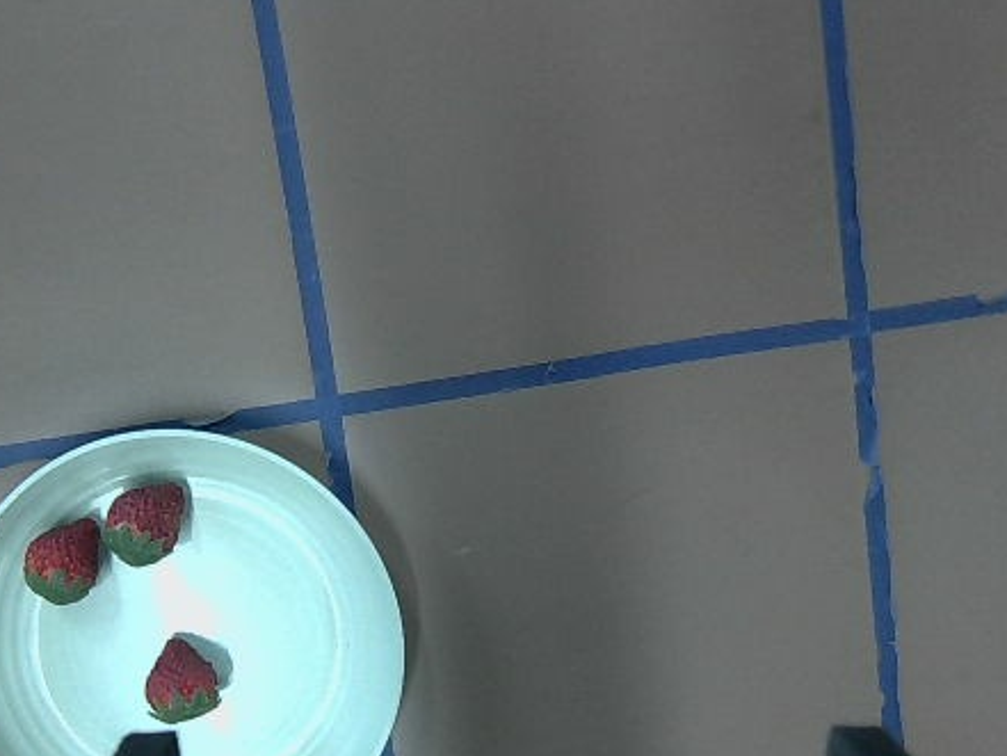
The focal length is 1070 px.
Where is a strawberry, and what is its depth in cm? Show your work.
Location: (58, 569)
Edges: (61, 526), (61, 604)
Apparent size = 604 - 526 = 78 px
Physical size: about 3.3 cm
Distance = focal length * physical size / apparent size = 1070 * 3.3 / 78 = 45.3 cm
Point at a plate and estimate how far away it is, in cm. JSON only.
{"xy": [272, 581], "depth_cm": 48.2}
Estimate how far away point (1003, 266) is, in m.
0.475
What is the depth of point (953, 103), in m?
0.465
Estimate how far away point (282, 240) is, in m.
0.466
